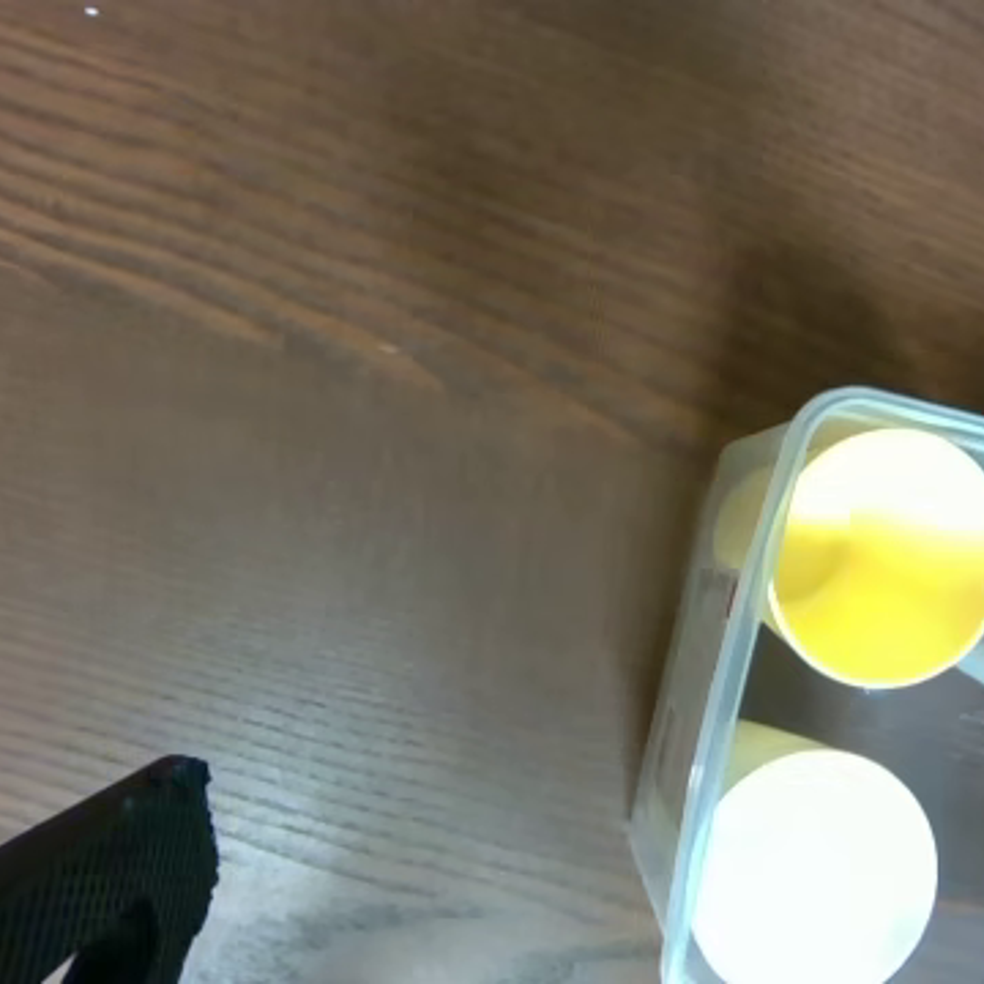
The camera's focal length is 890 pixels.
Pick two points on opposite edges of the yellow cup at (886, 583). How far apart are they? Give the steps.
True size ~ 8.0 cm
Edges: (863, 684), (923, 432)
Size in pixels = sqrt((923 - 863)**2 + (684 - 432)**2) = 259 px
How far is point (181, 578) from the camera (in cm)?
30.8
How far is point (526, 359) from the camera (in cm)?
32.9
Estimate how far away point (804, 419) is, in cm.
25.8
